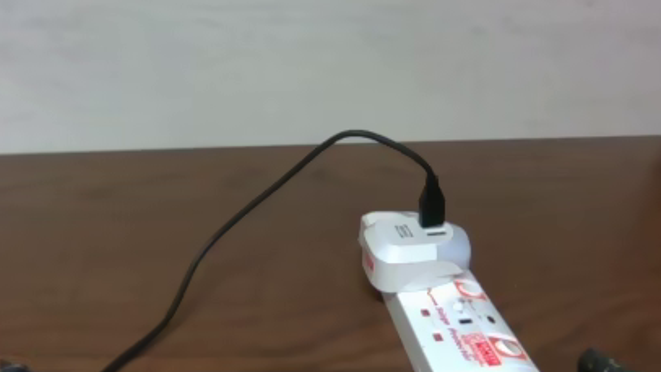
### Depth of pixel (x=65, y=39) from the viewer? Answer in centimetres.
53.7 centimetres

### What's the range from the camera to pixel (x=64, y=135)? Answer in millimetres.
582 millimetres

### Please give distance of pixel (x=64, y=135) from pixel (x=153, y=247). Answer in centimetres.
23.9 centimetres

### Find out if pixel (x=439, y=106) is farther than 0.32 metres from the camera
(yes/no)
yes

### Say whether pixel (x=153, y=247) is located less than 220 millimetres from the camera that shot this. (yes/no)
no

